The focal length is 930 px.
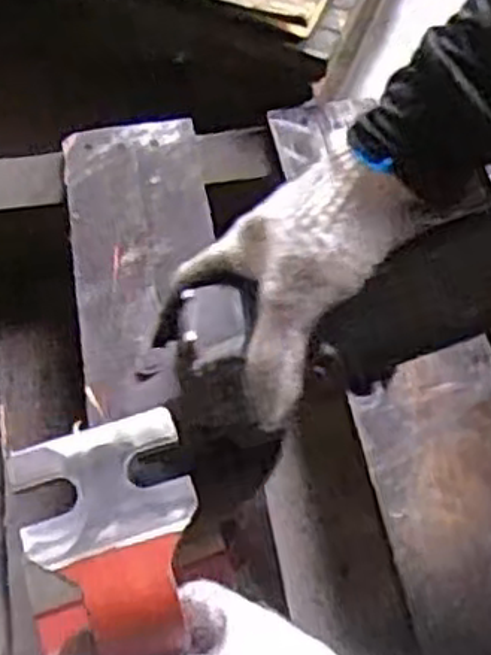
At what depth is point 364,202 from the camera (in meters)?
0.419

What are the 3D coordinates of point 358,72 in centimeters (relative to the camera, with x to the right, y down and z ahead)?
(11.2, -25.2, 90.3)

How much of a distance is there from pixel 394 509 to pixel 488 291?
6.33 inches

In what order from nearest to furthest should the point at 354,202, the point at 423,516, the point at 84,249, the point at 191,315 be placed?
the point at 354,202 → the point at 191,315 → the point at 423,516 → the point at 84,249

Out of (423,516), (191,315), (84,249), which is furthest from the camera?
(84,249)

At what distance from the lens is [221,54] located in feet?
2.387

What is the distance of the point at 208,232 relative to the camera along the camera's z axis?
0.653m

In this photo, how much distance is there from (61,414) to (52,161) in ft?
0.619

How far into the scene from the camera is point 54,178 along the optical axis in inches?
26.73

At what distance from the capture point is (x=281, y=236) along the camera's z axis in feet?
1.433

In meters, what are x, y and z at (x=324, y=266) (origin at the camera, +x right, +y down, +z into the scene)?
(0.036, -0.028, 0.426)

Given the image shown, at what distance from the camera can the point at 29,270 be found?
2.315ft

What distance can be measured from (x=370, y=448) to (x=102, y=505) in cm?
23.6

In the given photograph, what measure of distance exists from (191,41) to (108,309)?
253 mm

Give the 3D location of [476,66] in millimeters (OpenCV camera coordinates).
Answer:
(100, -113, 399)

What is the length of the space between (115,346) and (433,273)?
22.6 cm

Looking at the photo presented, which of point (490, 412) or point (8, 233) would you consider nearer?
point (490, 412)

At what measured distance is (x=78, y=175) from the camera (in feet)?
2.177

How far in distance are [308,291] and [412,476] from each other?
0.191m

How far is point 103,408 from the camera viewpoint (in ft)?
1.891

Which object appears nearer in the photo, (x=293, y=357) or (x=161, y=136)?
(x=293, y=357)

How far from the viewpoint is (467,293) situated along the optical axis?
0.464 m
